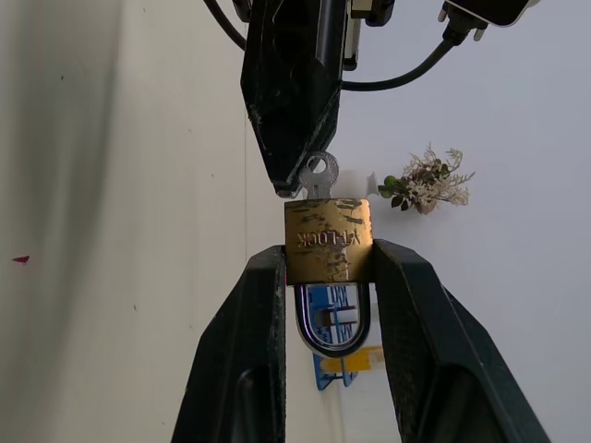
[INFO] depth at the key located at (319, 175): 10.7 cm
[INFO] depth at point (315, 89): 9.5 cm
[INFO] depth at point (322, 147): 10.6 cm
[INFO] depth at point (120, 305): 19.4 cm
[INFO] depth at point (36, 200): 15.7 cm
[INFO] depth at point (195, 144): 31.1 cm
